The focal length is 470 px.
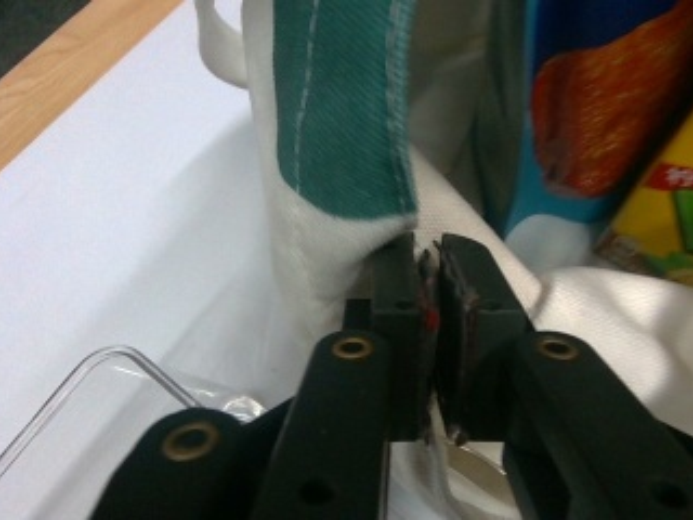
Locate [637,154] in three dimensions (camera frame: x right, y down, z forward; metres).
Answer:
(0.087, -0.031, 0.133)

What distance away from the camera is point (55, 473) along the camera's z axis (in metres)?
0.191

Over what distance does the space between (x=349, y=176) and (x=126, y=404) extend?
0.157m

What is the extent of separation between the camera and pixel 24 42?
4.239 feet

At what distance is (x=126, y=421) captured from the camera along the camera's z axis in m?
0.193

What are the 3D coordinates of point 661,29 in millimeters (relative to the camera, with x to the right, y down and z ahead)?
(68, -50, 95)

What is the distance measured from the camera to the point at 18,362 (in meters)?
0.213

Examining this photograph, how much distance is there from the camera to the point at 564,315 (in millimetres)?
117

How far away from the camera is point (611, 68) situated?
10.2cm

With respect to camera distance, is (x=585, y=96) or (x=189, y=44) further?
(x=189, y=44)

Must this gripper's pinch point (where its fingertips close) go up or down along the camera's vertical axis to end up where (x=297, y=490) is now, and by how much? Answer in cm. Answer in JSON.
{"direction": "down", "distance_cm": 1.6}

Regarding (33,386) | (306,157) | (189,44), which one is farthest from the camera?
(189,44)

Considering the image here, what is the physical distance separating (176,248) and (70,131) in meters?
0.102

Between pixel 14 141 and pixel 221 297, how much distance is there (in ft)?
0.623

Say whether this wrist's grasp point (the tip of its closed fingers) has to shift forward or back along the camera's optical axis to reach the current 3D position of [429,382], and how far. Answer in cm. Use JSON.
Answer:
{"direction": "back", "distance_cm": 2.6}

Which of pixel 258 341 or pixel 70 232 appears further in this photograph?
pixel 70 232

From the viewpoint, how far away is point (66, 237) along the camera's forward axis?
23.3 cm

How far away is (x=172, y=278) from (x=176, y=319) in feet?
0.064

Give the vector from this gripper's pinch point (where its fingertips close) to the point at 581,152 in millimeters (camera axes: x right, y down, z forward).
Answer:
(51, -39, 21)

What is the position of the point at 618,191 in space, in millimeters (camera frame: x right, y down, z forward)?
(91, -23, 150)

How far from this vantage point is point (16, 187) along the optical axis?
251 millimetres

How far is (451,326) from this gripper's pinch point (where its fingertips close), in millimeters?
30

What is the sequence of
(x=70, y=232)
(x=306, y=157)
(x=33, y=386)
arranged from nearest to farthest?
(x=306, y=157), (x=33, y=386), (x=70, y=232)

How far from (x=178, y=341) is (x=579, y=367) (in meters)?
0.172

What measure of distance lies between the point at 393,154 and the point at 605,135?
3.00 inches

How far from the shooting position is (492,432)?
0.080 metres

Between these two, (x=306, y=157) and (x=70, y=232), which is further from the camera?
(x=70, y=232)
